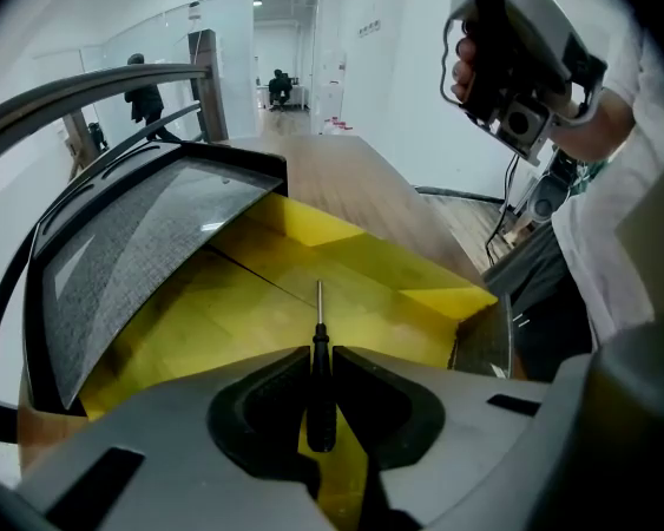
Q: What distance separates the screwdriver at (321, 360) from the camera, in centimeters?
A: approximately 10.2cm
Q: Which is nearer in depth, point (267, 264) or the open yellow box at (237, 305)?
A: the open yellow box at (237, 305)
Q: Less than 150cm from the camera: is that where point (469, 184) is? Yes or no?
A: no
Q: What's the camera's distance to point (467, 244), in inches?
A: approximately 59.4in
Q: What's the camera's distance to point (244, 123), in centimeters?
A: approximately 237.4cm
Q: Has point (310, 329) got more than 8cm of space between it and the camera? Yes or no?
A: yes
